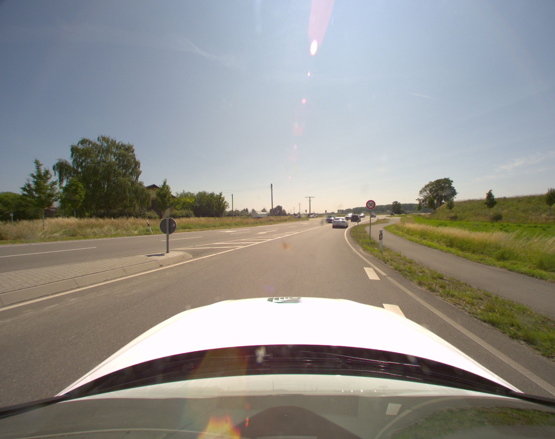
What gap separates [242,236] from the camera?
1556 cm

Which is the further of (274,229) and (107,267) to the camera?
(274,229)

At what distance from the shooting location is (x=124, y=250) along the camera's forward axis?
898 centimetres

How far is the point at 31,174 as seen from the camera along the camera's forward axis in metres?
16.0

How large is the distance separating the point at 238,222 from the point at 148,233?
15666mm

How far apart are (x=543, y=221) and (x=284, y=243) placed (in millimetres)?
49440

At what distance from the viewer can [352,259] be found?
758cm

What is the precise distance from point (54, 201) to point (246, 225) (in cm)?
1977

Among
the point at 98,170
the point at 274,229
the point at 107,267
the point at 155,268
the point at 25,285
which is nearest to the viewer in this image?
the point at 25,285

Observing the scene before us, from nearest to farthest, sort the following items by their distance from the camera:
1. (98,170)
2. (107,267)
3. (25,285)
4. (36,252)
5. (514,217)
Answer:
(25,285) → (107,267) → (36,252) → (98,170) → (514,217)

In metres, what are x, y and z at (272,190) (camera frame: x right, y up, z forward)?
(-2.59, 7.72, 58.16)

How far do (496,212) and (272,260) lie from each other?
200 ft

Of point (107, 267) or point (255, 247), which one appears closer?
point (107, 267)

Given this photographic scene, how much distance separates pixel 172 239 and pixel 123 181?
31756 mm

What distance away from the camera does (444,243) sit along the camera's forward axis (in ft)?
43.4

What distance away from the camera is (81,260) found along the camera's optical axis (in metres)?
6.95

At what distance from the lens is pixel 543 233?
22188 millimetres

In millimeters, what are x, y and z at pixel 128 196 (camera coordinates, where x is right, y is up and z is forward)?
(-27623, 3987, 37598)

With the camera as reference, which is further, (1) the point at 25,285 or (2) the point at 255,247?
(2) the point at 255,247

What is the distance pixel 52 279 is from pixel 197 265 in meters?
3.06

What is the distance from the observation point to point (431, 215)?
62.8 m

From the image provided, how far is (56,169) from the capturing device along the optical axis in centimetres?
3390

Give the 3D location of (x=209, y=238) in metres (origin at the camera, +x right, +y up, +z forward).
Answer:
(-4.84, -1.34, 13.97)
